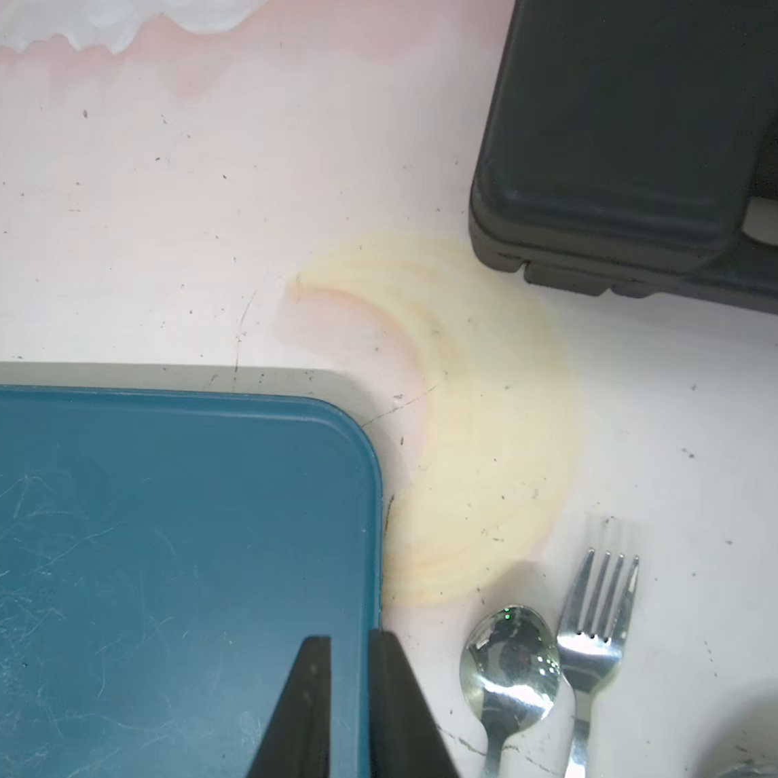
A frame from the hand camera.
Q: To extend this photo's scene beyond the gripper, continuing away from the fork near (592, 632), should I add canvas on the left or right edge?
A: Left
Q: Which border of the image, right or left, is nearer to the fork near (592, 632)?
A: Right
